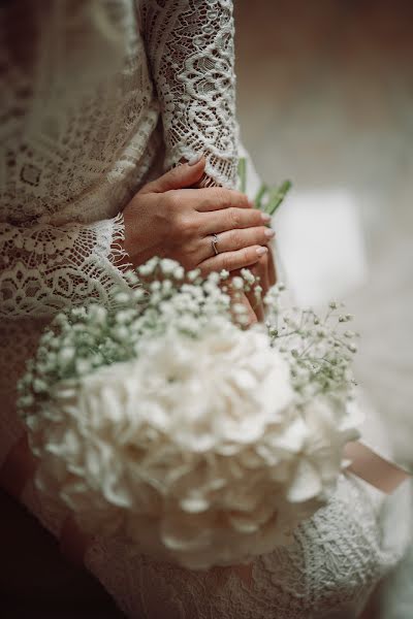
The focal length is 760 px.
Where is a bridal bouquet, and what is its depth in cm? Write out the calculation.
Position in the image: (192, 414)
Opposite edges: (22, 411), (356, 420)
Span in pixels = sqrt((356 - 22)^2 + (420 - 411)^2) = 334 px
Physical span: about 25.0 cm
Distance from the camera = focal length * physical span / span in pixels = 760 * 25.0 / 334 = 56.9 cm
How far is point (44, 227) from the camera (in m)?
0.736
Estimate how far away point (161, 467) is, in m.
0.554
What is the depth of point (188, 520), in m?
0.565
